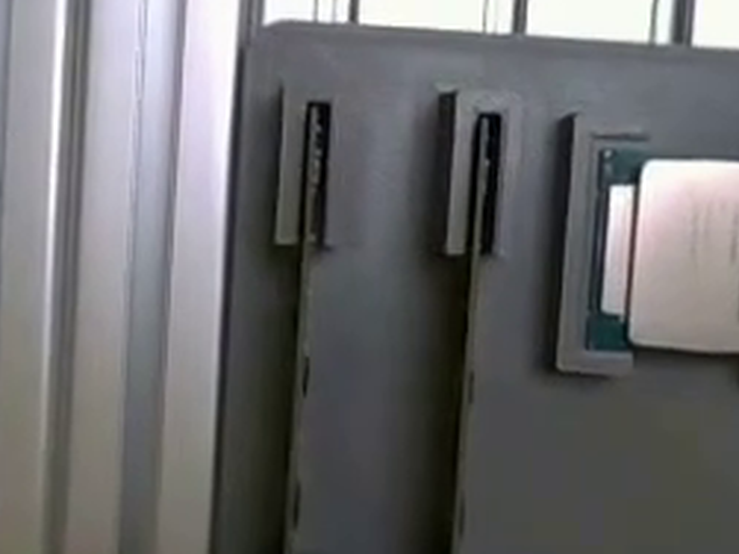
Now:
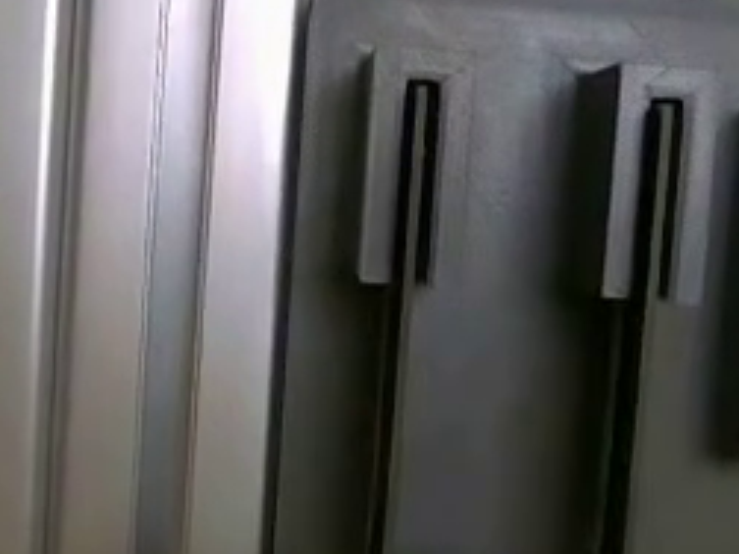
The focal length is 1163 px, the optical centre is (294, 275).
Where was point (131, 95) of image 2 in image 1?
[117, 114]
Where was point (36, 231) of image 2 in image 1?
[49, 214]
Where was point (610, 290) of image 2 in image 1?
[452, 248]
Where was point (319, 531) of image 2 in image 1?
[258, 431]
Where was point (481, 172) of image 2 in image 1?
[370, 167]
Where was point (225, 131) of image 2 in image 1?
[186, 139]
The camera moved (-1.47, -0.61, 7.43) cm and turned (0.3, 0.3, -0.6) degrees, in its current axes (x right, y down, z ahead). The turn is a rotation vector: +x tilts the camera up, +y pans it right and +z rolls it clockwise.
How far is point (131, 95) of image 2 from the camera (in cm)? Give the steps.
Match in image 1: (117, 114)
Lens distortion: small
Corrected for the turn = (117, 114) rotated by (-0.3, -0.3, 0.6) degrees = (113, 118)
Shift in y = 118 - 95 = 23 px
Pixels from centre = 118 - 275 = -157 px
Depth = (focal length × move down - pixels from centre × move ahead) / shift = (1163 × (-0.61) - (-157) × 7.43) / 23 = (-709.43 - (-1166.51)) / 23 = 457.08 / 23 = 19.9 cm
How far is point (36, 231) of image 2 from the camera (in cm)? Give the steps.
Match in image 1: (49, 214)
Lens distortion: small
Corrected for the turn = (49, 214) rotated by (-0.3, -0.3, 0.6) degrees = (43, 217)
Shift in y = 217 - 231 = -14 px
Pixels from centre = 217 - 275 = -58 px
Depth = (focal length × move down - pixels from centre × move ahead) / shift = (1163 × (-0.61) - (-58) × 7.43) / (-14) = (-709.43 - (-430.94)) / (-14) = -278.49 / (-14) = 19.9 cm
